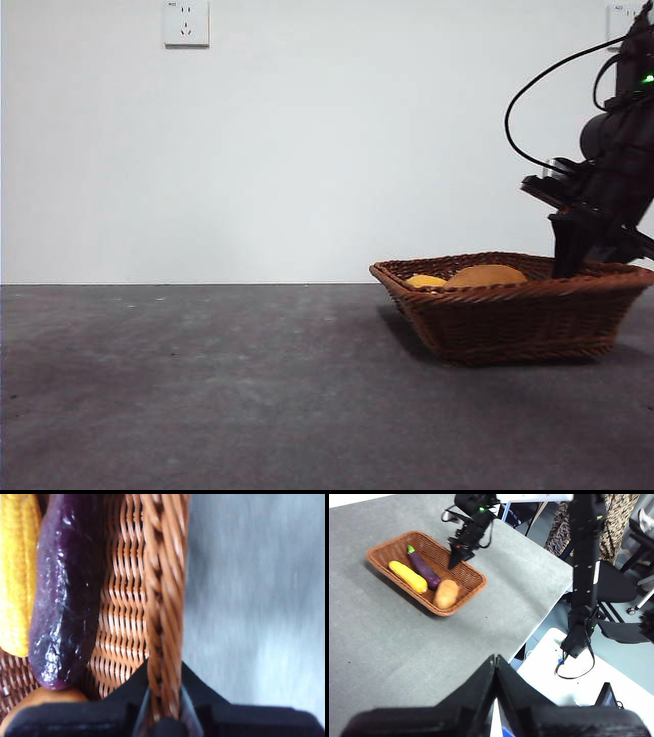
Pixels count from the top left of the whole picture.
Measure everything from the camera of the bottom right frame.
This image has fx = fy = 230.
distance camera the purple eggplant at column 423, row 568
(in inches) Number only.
25.4

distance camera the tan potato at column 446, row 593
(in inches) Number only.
24.0

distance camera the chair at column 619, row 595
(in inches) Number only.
60.0

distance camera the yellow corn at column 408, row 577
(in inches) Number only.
23.3

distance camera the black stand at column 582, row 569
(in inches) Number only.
20.8

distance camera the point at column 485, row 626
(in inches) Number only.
25.2

